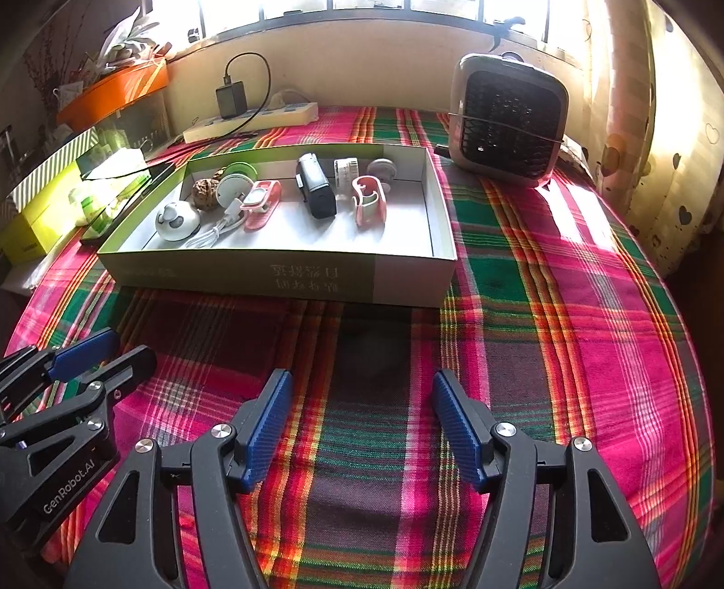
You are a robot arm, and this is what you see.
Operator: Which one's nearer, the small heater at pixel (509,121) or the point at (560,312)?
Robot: the point at (560,312)
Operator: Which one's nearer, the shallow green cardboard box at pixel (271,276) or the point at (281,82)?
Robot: the shallow green cardboard box at pixel (271,276)
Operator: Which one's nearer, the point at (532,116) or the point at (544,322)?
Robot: the point at (544,322)
